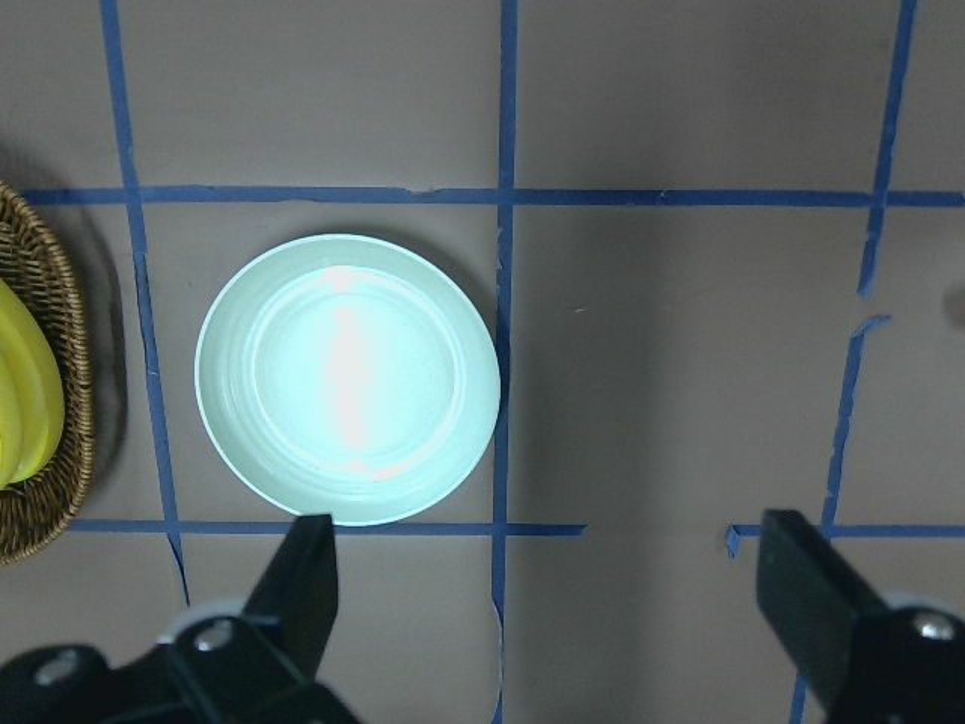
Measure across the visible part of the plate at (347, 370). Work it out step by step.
Real span: about 19.8 cm
Edge pixels: (197, 343), (497, 413)
Span in pixels = sqrt((497 - 197)^2 + (413 - 343)^2) = 308 px
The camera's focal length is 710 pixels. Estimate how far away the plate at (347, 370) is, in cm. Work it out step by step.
Depth = focal length * real span / span in pixels = 710 * 19.8 / 308 = 45.6 cm
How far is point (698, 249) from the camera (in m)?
0.457
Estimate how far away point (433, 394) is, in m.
0.476
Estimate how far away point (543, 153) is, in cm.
44.1
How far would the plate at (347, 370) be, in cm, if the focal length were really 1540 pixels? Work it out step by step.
Depth = focal length * real span / span in pixels = 1540 * 19.8 / 308 = 99.0 cm
